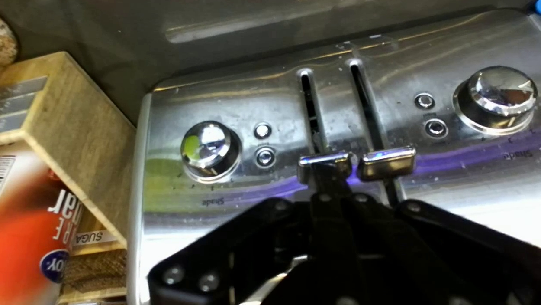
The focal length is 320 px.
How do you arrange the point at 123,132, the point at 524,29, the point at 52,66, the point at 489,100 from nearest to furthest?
the point at 489,100 → the point at 524,29 → the point at 52,66 → the point at 123,132

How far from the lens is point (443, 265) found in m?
0.083

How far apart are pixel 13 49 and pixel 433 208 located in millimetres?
296

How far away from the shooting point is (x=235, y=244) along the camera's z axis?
0.097m

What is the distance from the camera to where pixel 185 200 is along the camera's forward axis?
7.61 inches

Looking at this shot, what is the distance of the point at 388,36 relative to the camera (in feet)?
0.740

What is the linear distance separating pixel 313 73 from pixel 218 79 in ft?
0.235

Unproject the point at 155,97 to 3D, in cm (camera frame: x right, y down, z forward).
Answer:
(-8.7, -4.1, 23.8)

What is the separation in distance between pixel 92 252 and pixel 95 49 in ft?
0.580

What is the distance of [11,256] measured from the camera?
191 millimetres

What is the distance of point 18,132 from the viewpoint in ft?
0.648

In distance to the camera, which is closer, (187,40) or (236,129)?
(236,129)

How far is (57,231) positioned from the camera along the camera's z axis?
21.6 centimetres

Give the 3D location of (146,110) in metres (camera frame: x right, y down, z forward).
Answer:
(-0.092, -0.031, 0.234)

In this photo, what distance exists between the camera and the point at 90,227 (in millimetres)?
299

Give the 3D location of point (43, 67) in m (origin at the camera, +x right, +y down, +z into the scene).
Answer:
(-0.169, -0.063, 0.236)

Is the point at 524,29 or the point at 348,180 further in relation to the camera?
the point at 524,29

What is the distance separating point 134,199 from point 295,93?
0.125 meters

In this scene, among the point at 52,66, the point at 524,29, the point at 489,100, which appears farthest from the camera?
the point at 52,66

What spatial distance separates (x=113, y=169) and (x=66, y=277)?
128mm

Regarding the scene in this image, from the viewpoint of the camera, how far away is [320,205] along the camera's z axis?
0.403 feet

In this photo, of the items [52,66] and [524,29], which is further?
[52,66]

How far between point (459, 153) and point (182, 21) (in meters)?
0.206
